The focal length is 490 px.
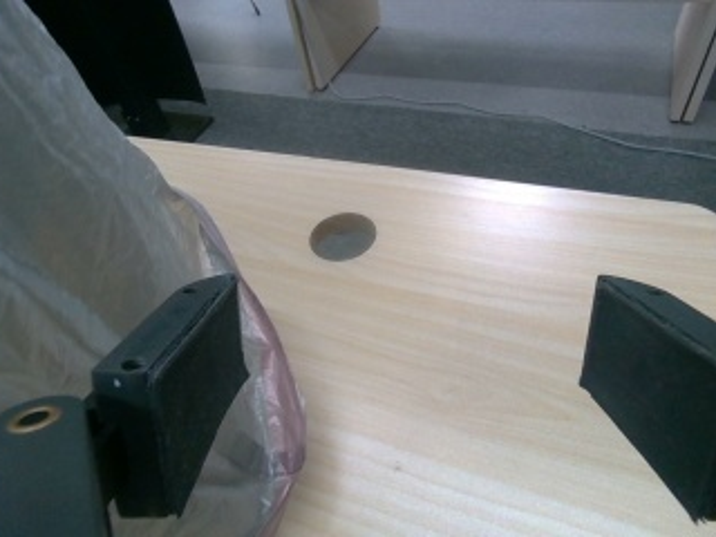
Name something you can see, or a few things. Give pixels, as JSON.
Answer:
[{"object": "bag", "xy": [5, 224]}]

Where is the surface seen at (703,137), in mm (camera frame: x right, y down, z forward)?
(951, -360, 1306)

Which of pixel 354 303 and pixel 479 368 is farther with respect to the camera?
pixel 354 303

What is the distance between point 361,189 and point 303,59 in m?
1.456

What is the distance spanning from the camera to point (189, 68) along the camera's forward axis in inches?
59.46

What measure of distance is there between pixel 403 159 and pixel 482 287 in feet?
3.829

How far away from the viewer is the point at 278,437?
0.740ft

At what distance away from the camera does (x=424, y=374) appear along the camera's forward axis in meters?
0.277

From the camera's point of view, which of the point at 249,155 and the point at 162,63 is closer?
the point at 249,155

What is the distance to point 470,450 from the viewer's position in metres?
0.245

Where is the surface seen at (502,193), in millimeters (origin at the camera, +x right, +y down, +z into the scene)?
(109, -57, 364)

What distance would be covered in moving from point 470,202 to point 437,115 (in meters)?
1.289

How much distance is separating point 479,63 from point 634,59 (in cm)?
51.2

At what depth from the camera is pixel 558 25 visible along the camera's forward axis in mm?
1847

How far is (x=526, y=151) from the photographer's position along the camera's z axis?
4.515 ft

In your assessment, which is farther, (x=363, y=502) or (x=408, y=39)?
(x=408, y=39)

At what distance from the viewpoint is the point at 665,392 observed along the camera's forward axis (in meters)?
0.074

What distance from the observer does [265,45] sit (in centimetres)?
208.3
